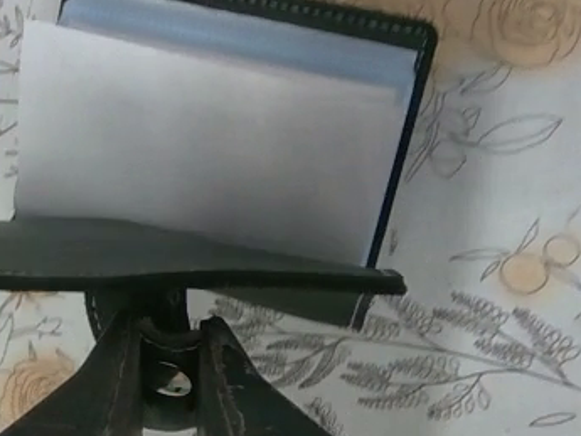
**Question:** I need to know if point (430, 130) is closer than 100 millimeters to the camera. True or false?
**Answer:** false

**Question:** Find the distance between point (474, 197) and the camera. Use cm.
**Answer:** Its depth is about 20.2 centimeters.

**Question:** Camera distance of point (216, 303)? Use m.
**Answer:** I'd estimate 0.206 meters.

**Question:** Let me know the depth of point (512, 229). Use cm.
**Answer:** The depth is 20.1 centimeters.

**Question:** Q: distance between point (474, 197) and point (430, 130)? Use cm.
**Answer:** That's roughly 2.1 centimeters.

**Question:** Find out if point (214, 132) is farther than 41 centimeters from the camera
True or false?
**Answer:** false

